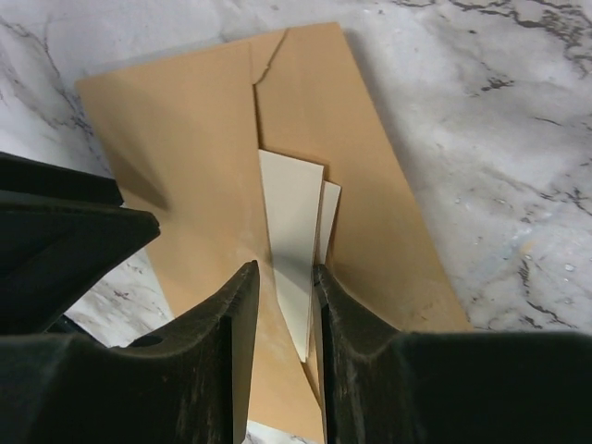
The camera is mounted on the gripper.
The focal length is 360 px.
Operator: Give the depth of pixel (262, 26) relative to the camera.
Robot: roughly 12.4 cm
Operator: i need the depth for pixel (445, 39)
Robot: roughly 10.4 cm
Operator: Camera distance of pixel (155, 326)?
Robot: roughly 24.1 cm
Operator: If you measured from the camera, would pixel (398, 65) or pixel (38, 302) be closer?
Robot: pixel (398, 65)
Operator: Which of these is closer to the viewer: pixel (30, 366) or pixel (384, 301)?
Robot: pixel (30, 366)
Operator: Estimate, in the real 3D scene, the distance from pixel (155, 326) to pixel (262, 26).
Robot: roughly 19.8 cm
